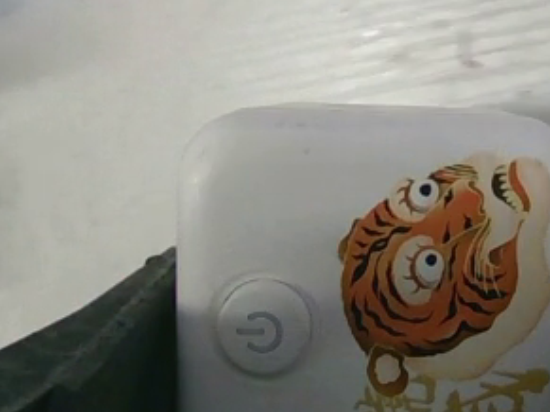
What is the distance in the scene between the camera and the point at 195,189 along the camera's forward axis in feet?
0.37

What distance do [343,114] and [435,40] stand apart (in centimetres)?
11.6

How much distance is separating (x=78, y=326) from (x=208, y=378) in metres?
0.02

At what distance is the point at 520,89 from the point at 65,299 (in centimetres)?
17.3

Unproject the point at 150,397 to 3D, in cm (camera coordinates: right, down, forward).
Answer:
(-1.6, 2.5, 11.2)

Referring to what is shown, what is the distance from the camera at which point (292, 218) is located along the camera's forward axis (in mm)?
110

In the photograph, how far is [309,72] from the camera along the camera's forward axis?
0.24 meters

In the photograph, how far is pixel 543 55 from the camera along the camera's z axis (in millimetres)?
206

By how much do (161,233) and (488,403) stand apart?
17.8 centimetres

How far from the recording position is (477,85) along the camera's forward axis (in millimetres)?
215

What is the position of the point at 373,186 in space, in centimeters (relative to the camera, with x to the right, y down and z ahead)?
(1.3, -0.3, 10.9)

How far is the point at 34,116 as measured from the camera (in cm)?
29.2

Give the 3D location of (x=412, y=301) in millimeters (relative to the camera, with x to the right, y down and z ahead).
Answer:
(19, 13, 109)

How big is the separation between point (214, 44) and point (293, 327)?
0.16 metres

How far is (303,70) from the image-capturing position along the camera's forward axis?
240 millimetres

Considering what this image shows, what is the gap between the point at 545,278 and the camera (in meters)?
0.11

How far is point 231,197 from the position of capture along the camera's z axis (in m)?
0.11
